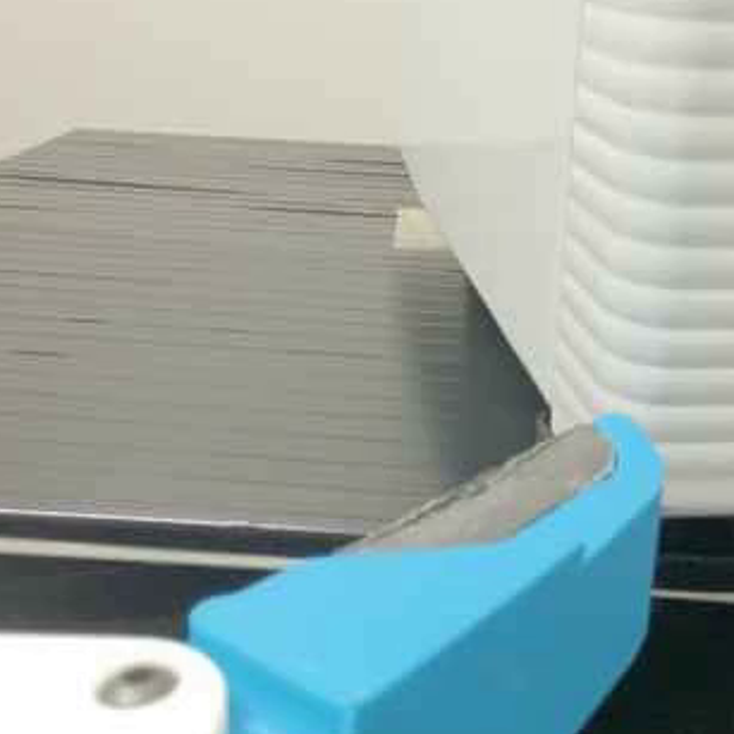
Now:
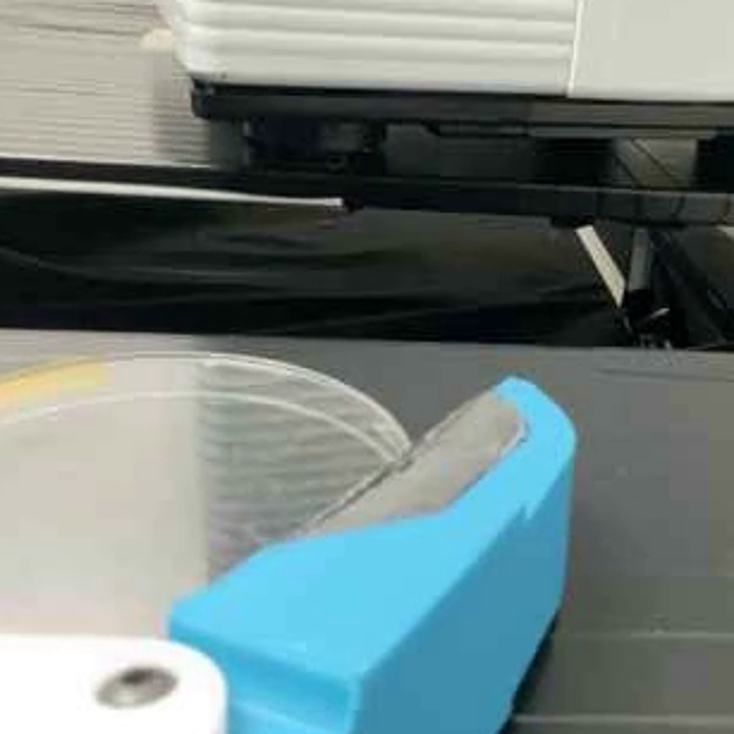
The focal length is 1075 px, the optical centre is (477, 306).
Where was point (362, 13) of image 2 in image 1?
out of view
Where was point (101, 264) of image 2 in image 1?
hidden
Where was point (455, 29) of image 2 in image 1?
out of view
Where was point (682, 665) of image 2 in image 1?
out of view
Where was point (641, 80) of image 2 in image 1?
out of view
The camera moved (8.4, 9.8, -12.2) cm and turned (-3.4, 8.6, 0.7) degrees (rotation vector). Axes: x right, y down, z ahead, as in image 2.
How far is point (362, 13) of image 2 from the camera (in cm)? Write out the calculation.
Match in image 1: out of view, so can't triangulate
Estimated depth ~ 34.0 cm
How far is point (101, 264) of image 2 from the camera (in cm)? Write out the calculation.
Match in image 1: hidden, so can't triangulate
Estimated depth ~ 79.3 cm
